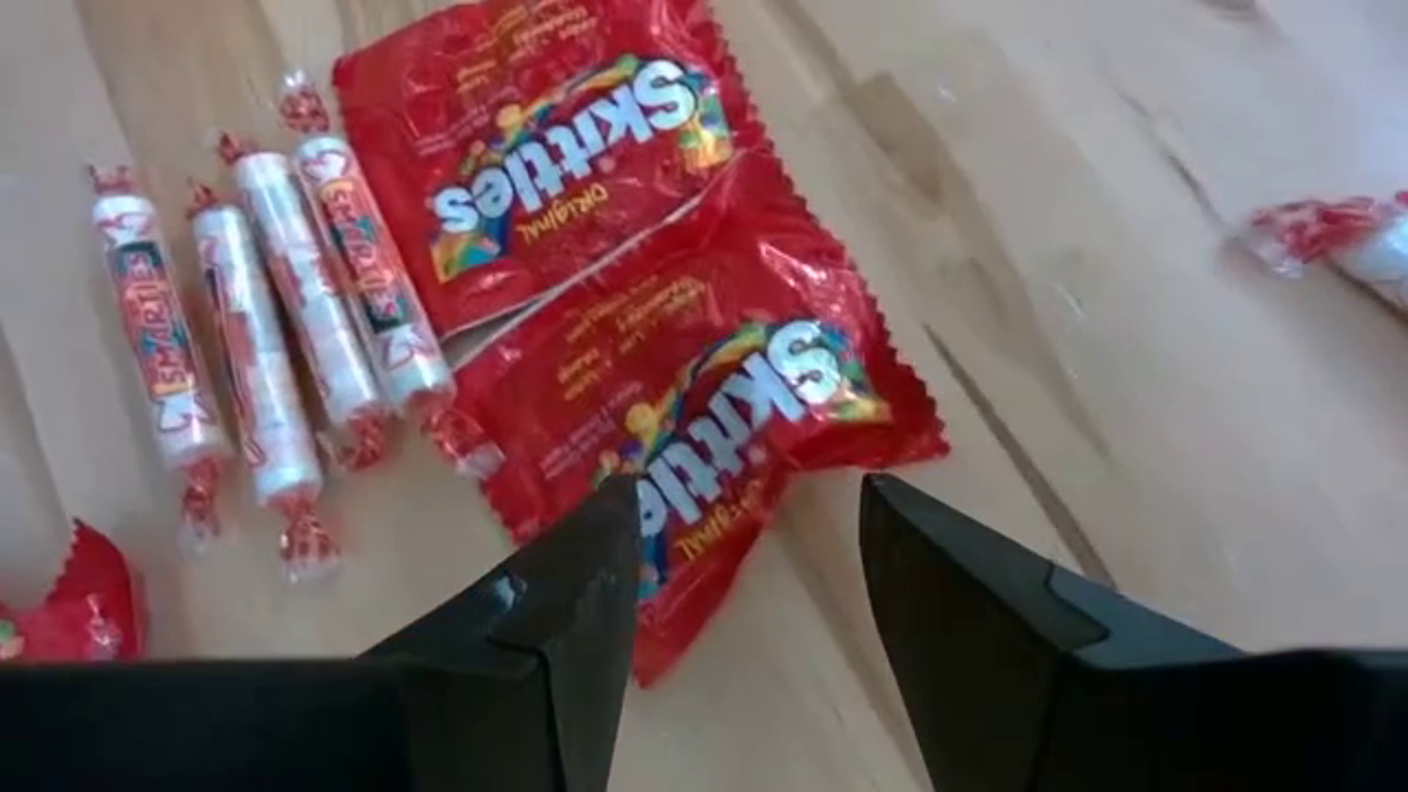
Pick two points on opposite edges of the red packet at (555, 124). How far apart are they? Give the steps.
Physical size: about 7.8 cm
Endpoints: (381, 203), (725, 47)
Size in the image = sqrt((725 - 381)^2 + (203 - 47)^2) = 378 px
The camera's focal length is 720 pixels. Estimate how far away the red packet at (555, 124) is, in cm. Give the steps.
Depth = focal length * physical size / size in the image = 720 * 7.8 / 378 = 14.9 cm
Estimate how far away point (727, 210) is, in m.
0.135
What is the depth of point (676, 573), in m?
0.120
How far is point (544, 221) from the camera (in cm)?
14.1
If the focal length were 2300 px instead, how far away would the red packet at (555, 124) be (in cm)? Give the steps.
Depth = focal length * physical size / size in the image = 2300 * 7.8 / 378 = 47.5 cm
